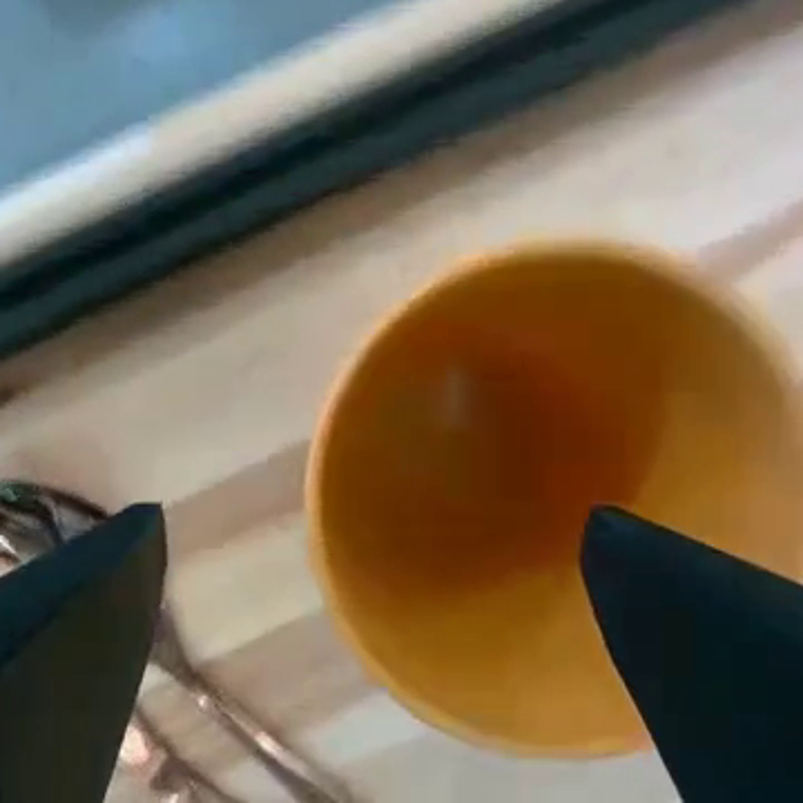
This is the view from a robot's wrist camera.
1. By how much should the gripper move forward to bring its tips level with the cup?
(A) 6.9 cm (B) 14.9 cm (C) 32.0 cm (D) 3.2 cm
(A)
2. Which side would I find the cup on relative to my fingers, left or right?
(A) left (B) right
(B)
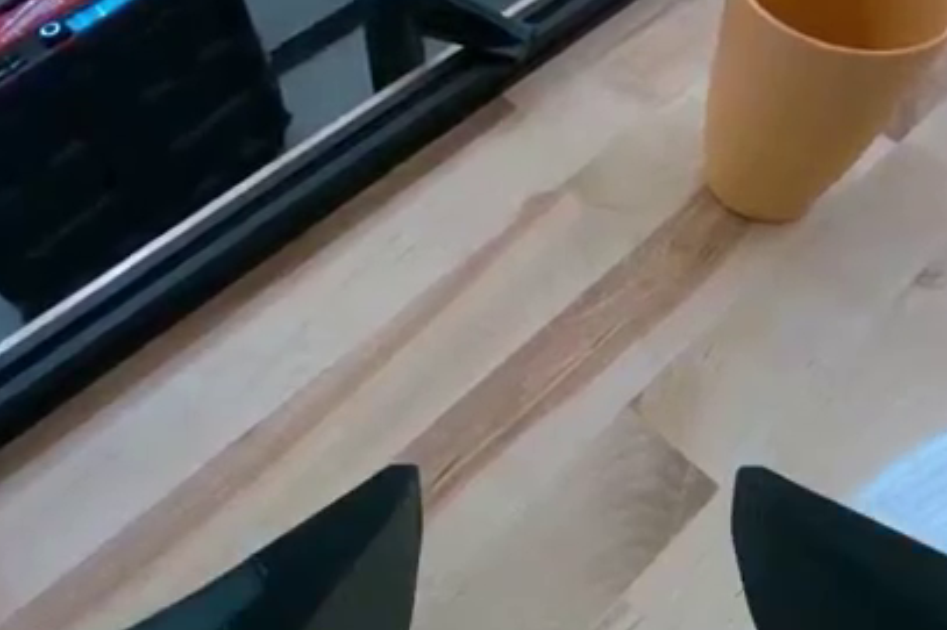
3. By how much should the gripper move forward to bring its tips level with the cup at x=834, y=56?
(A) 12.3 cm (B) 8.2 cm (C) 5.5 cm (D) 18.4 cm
(D)
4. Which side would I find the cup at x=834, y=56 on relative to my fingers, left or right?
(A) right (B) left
(A)
